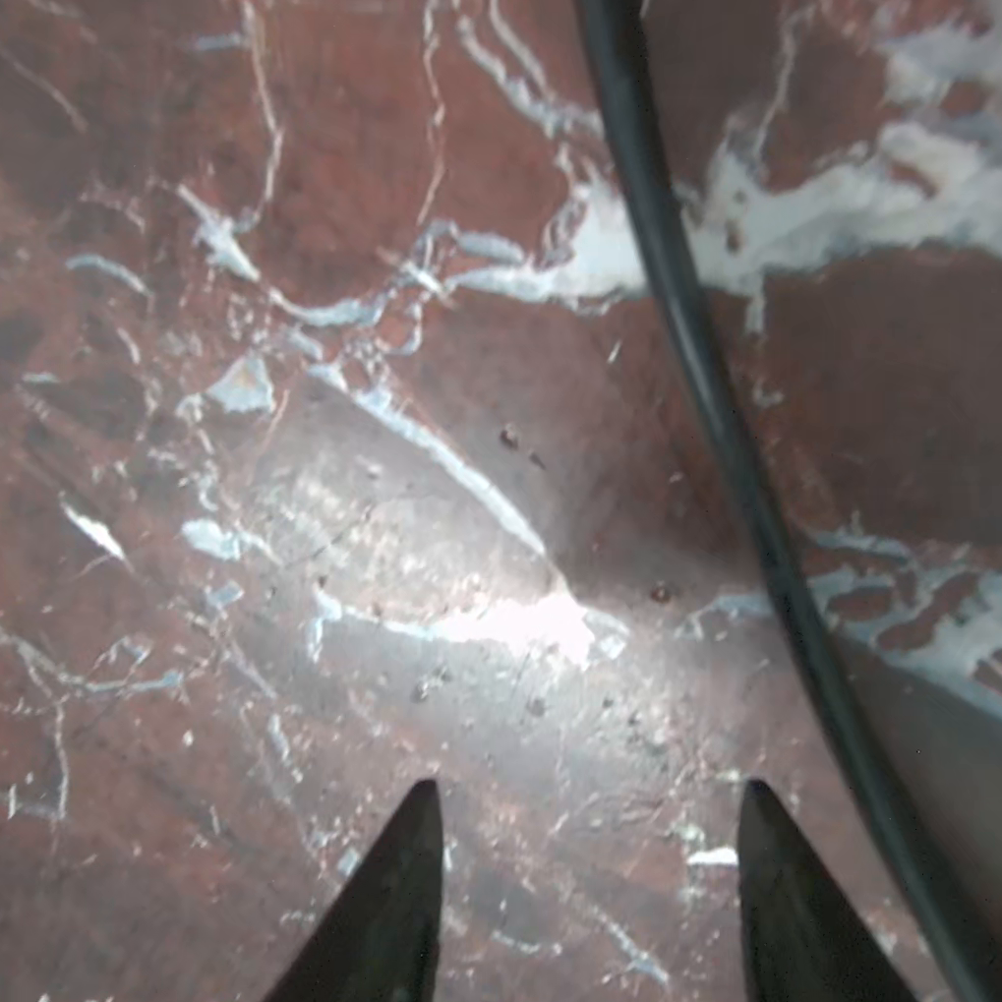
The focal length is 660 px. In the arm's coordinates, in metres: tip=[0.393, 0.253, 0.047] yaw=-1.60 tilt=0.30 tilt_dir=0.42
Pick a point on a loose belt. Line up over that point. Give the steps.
Loose belt: at (679, 284)
Where the gripper would land: (612, 683)
Offset right in the picture ≈ 0.011 m
Offset up in the picture ≈ 0.069 m
Picture right, in the arm's axes = (cos(yaw), sin(yaw)) = (cos(-1.60), sin(-1.60)) = (-0.029, -1.000)
Picture up, in the arm's axes = (-sin(yaw), cos(yaw)) = (1.000, -0.029)
Move = offset right × picture right + offset up × picture up = 0.011 × (-0.029, -1.000) + 0.069 × (1.000, -0.029) = (0.069, -0.013) m
Goal = tip + move = (0.393, 0.253) + (0.069, -0.013) = (0.462, 0.240) m
Length of the move = √(0.069² + (-0.013)²) = 0.070 m
Lined up to begin with (within 0.02 m)? 0.070 ≥ 0.02, so no
